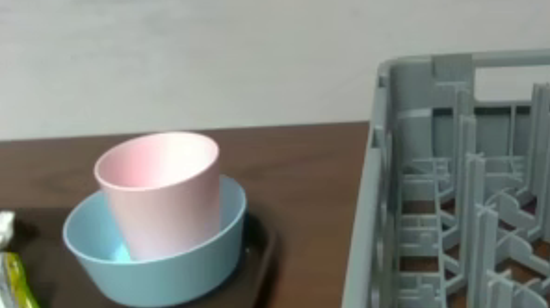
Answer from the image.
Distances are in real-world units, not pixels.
For the log: distance between the spot at <419, 104> and the spot at <305, 80>?

16.1 cm or so.

is the spot at <409, 164> behind the spot at <305, 80> depth-wise
(yes/no)

no

Figure out whether the spot at <419, 104> or the spot at <493, 6> is nearer the camera.

Looks like the spot at <419, 104>.

depth of the spot at <539, 128>

Maybe 43.9 cm.

Please determine how far apart the spot at <409, 164> and the spot at <450, 78> are.

Best guess: 7.2 cm.

how far is the spot at <493, 6> from the spot at <62, 119> in real life

Somewhere around 45.1 cm.

Guess how far the spot at <450, 78> is from the lens.

46.2 cm, roughly.

I need to know: is the spot at <62, 119> over 110 cm from the camera? (yes/no)

no

